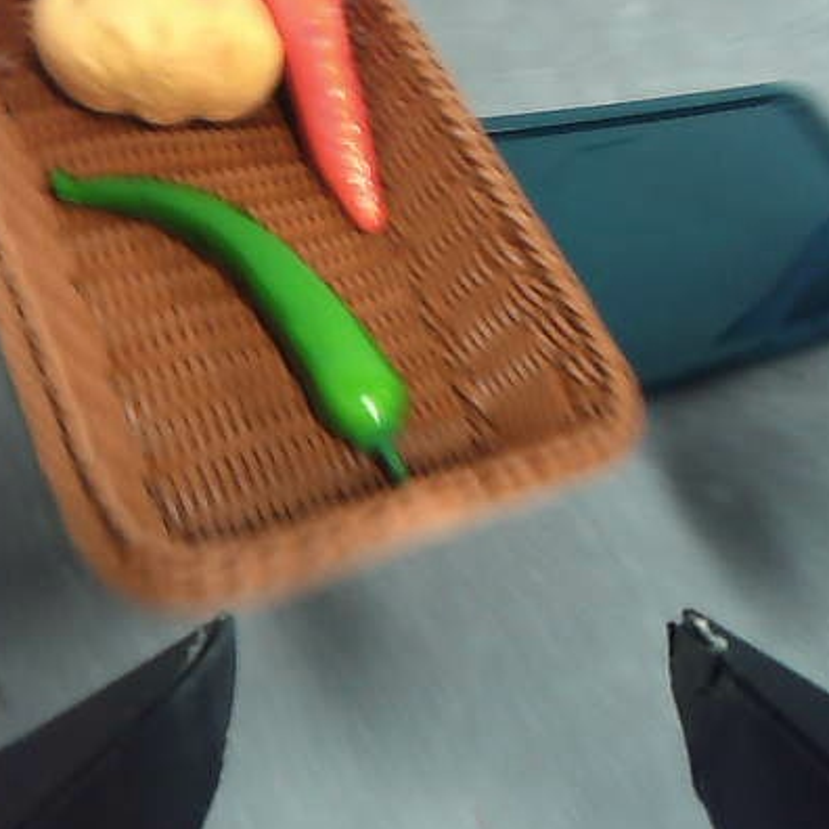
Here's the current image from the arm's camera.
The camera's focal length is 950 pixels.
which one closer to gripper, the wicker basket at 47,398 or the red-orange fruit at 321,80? the wicker basket
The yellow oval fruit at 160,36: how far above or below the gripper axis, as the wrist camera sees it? up: 9.2 centimetres
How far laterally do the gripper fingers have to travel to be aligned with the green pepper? left: 6.6 centimetres
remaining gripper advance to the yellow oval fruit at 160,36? approx. 28.8 centimetres
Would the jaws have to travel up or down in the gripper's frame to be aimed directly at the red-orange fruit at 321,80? up
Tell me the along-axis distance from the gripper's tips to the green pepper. approx. 23.7 centimetres
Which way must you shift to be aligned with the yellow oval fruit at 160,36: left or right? left
